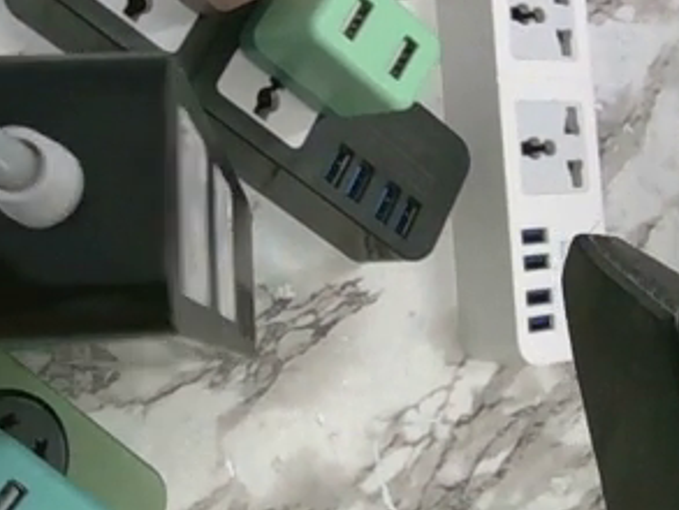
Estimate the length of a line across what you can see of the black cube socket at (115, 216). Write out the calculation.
Physical size: about 4.6 cm
Opposite edges: (115, 54), (115, 334)
Apparent size = 334 - 54 = 280 px
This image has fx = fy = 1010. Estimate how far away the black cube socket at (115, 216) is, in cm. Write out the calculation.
Distance from the camera = focal length * physical size / apparent size = 1010 * 4.6 / 280 = 16.6 cm
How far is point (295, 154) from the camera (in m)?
0.311
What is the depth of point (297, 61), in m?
0.279
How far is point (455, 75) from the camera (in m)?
0.380
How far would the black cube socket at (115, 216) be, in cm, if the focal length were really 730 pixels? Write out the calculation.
Distance from the camera = focal length * physical size / apparent size = 730 * 4.6 / 280 = 12.0 cm
